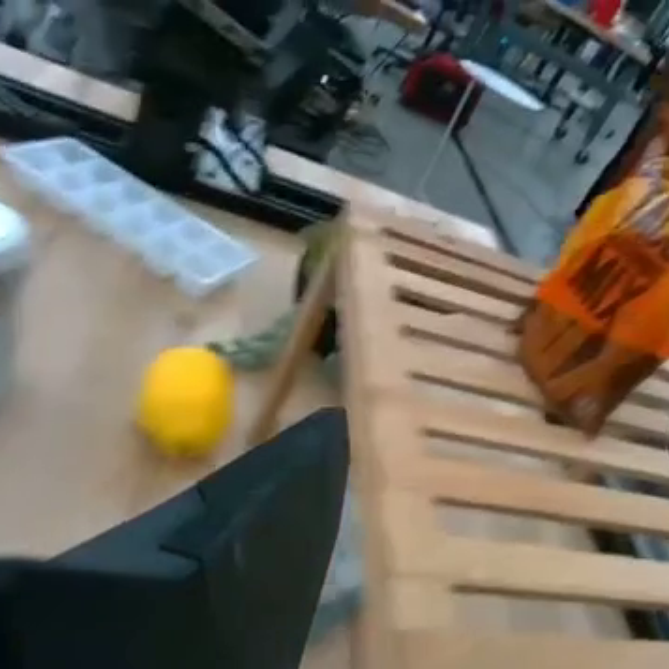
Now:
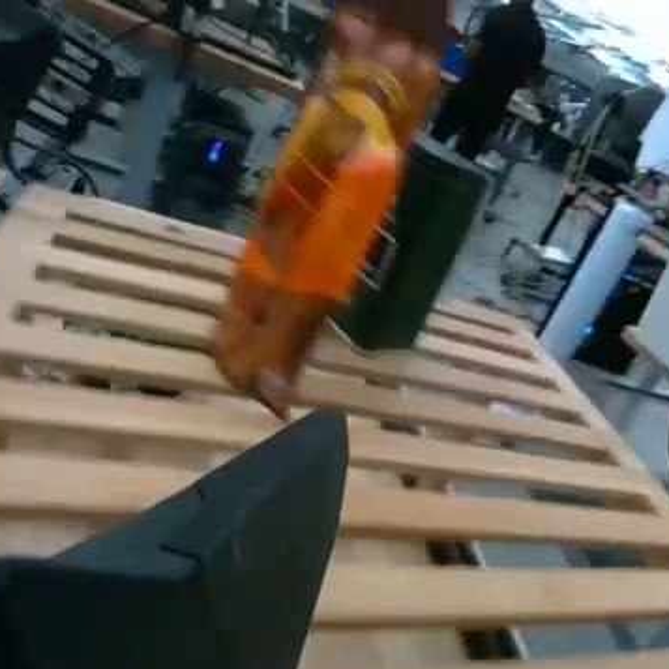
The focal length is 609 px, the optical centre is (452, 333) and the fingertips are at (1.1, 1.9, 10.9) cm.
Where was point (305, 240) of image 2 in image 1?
[634, 304]
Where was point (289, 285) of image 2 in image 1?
[616, 336]
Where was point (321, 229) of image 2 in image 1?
[653, 300]
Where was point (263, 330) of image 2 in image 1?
[589, 365]
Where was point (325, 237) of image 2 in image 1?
[657, 307]
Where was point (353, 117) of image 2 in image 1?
out of view
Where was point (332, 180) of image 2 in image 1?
[666, 264]
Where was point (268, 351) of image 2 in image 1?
[592, 383]
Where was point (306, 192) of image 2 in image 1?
[639, 268]
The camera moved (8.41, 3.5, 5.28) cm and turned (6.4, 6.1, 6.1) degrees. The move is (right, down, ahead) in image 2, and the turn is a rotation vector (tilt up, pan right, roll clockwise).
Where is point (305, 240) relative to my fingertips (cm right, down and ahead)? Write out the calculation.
Match in image 1: (634, 304)
Lens distortion: small
With the camera's turn undone = (634, 304) rotated by (-6.4, -6.1, -6.1) degrees = (565, 357)
Disparity in x = 565 - 305 = 260 px
Pixels from centre = 565 - 452 = 113 px
Depth = (focal length * move right - pixels from centre * move ahead) / disparity = (609 * 8.41 - 113 * 5.28) / 260 = (5121.69 - 596.64) / 260 = 4525.05 / 260 = 17.4 cm
Right of the camera = (x - centre x) * depth / focal length = (305 - 452) * 17.4 / 609 = -4.2 cm
Down from the camera = (y - centre y) * depth / focal length = (240 - 333) * 17.4 / 609 = -2.7 cm
From the fingertips = (right, down, depth) - fingertips = (-4.2, -2.7, 17.4) - (1.1, 1.9, 10.9) = (-5.3, -4.6, 6.5) cm
Between the fingers? no
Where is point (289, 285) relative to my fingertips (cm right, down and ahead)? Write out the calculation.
Match in image 1: (616, 336)
Lens distortion: small
With the camera's turn undone = (616, 336) rotated by (-6.4, -6.1, -6.1) degrees = (552, 390)
Disparity in x = 552 - 289 = 263 px
Pixels from centre = 552 - 452 = 100 px
Depth = (focal length * move right - pixels from centre * move ahead) / disparity = (609 * 8.41 - 100 * 5.28) / 263 = (5121.69 - 528) / 263 = 4593.69 / 263 = 17.5 cm
Right of the camera = (x - centre x) * depth / focal length = (289 - 452) * 17.5 / 609 = -4.7 cm
Down from the camera = (y - centre y) * depth / focal length = (285 - 333) * 17.5 / 609 = -1.4 cm
From the fingertips = (right, down, depth) - fingertips = (-4.7, -1.4, 17.5) - (1.1, 1.9, 10.9) = (-5.8, -3.3, 6.6) cm
Between the fingers? no
